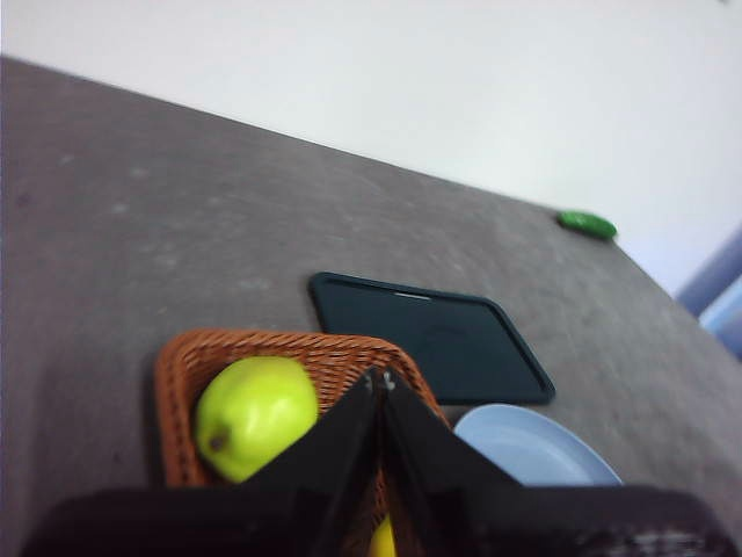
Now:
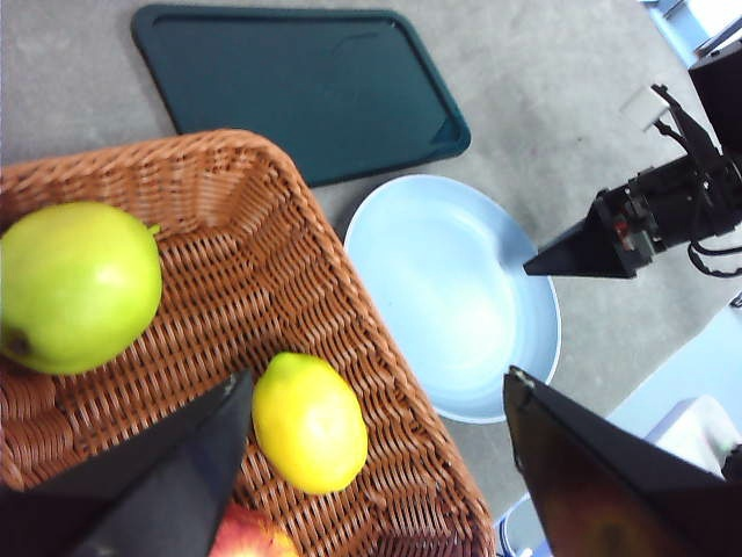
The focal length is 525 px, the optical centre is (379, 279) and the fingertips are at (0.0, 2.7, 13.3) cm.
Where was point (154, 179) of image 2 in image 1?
[317, 361]
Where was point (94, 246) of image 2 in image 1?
[281, 380]
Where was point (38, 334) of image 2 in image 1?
[236, 432]
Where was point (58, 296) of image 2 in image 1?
[256, 406]
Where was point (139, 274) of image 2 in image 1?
[304, 406]
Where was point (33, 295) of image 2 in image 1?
[239, 404]
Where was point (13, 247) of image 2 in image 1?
[232, 373]
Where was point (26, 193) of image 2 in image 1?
[239, 349]
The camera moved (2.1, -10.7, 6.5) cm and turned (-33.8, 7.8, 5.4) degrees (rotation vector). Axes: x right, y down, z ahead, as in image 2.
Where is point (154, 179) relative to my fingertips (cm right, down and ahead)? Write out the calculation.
Match in image 1: (317, 361)
Lens distortion: small
With the camera's turn undone = (317, 361) rotated by (33.8, -7.8, -5.4) degrees = (225, 43)
Disparity in y = 43 - 179 = -136 px
Pixels from centre = 43 - 279 = -236 px
Depth = (focal length * move down - pixels from centre * move ahead) / disparity = (525 * (-10.7) - (-236) * 6.5) / (-136) = (-5617.5 - (-1534)) / (-136) = -4083.5 / (-136) = 30.0 cm
Right of the camera = (x - centre x) * depth / focal length = (154 - 379) * 30.0 / 525 = -12.9 cm
Down from the camera = (y - centre y) * depth / focal length = (179 - 279) * 30.0 / 525 = -5.7 cm
Offset = (right, down, depth) - fingertips = (-12.9, -5.7, 30.0) - (0.0, 2.7, 13.3) = (-12.9, -8.4, 16.7) cm
If I closed now, would that point be between the fingertips? no
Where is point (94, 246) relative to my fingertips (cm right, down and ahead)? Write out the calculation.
Match in image 1: (281, 380)
Lens distortion: small
With the camera's turn undone = (281, 380) rotated by (33.8, -7.8, -5.4) degrees = (189, 69)
Disparity in y = 69 - 246 = -177 px
Pixels from centre = 69 - 279 = -210 px
Depth = (focal length * move down - pixels from centre * move ahead) / disparity = (525 * (-10.7) - (-210) * 6.5) / (-177) = (-5617.5 - (-1365)) / (-177) = -4252.5 / (-177) = 24.0 cm
Right of the camera = (x - centre x) * depth / focal length = (94 - 379) * 24.0 / 525 = -13.0 cm
Down from the camera = (y - centre y) * depth / focal length = (246 - 279) * 24.0 / 525 = -1.5 cm
Offset = (right, down, depth) - fingertips = (-13.0, -1.5, 24.0) - (0.0, 2.7, 13.3) = (-13.0, -4.2, 10.7) cm
If I closed now, would that point be between the fingertips? no
